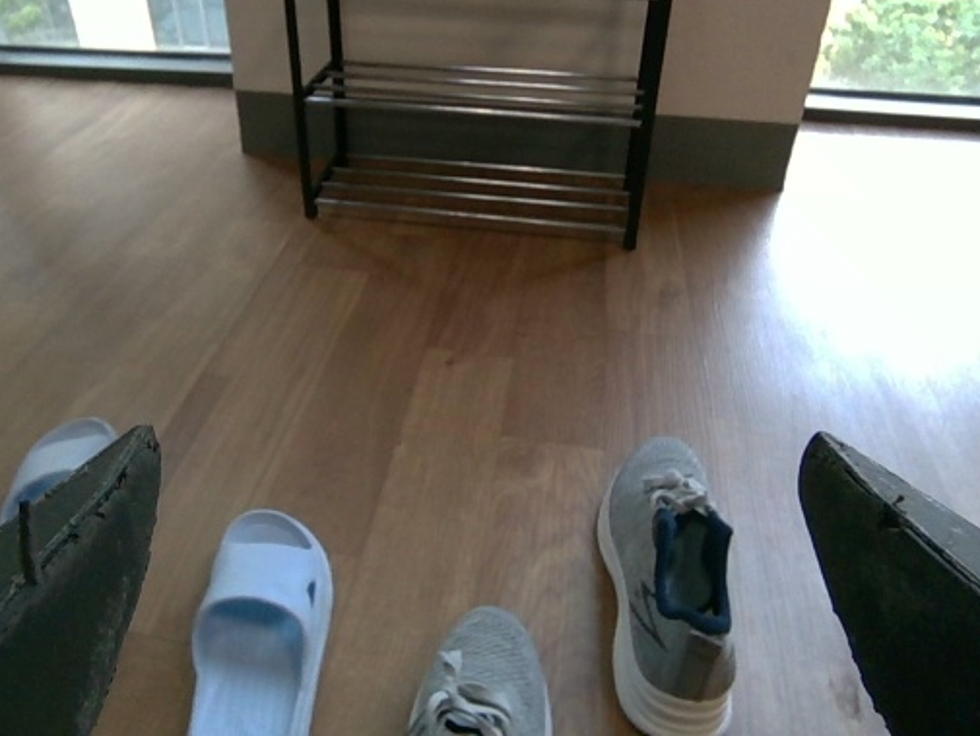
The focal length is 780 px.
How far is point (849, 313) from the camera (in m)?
0.97
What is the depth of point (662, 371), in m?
0.88
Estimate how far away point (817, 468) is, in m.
0.10
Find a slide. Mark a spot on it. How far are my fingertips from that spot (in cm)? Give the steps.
Where the fingertips would meet: at (478, 452), depth ≈ 10.0 cm
Slide: at (259, 622), depth ≈ 58.0 cm
Forward = object depth − fingertip depth = 58.0 − 10.0 = 48.0 cm
Right of the fingertips ≈ -12.7 cm
Down from the fingertips ≈ 23.6 cm
Straight-line distance = √(forward² + right² + down²) = √(48.0² + (-12.7)² + 23.6²) = 55.0 cm
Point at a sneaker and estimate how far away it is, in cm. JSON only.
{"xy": [670, 601], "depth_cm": 52.1}
